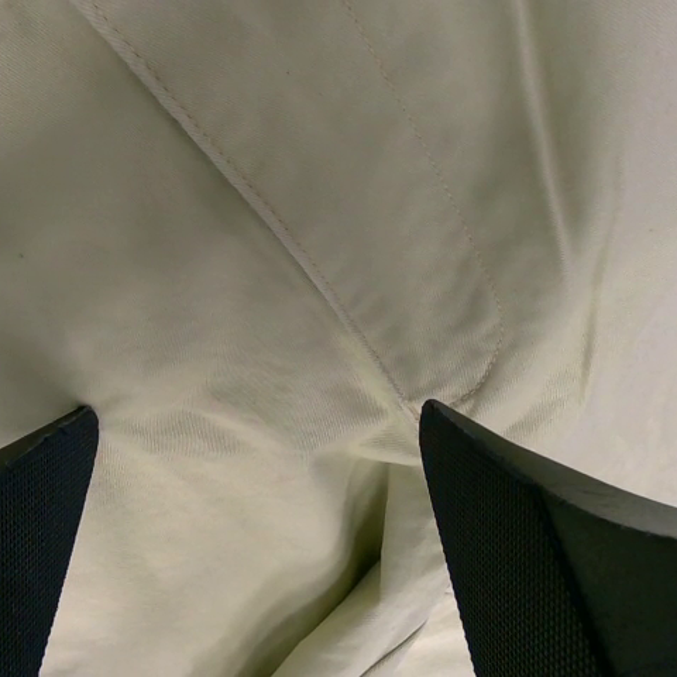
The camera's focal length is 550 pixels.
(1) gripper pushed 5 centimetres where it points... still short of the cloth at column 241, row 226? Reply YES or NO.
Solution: NO.
